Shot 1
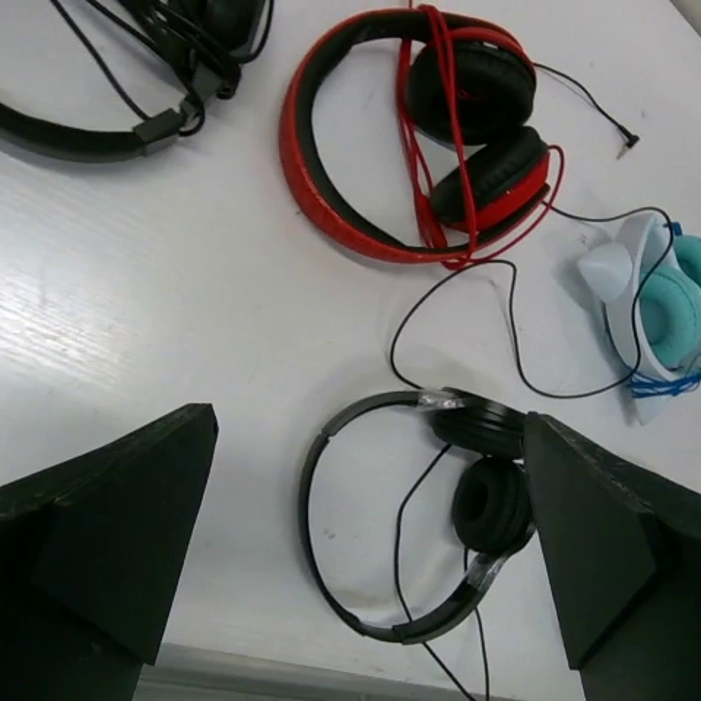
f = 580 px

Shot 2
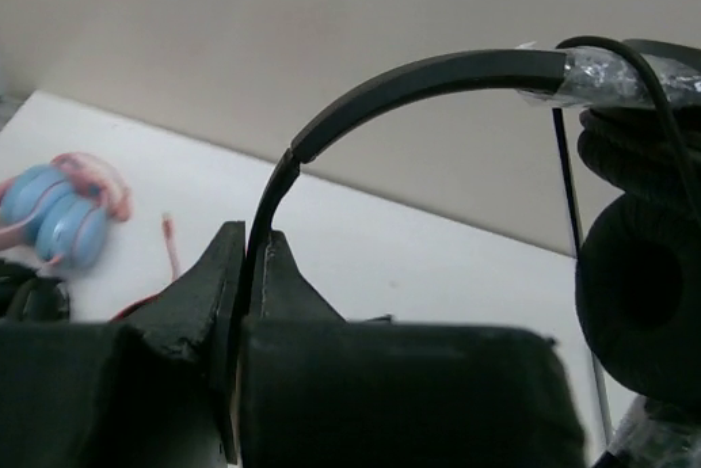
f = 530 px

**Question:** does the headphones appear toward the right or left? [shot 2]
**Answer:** left

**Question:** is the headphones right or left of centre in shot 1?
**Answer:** right

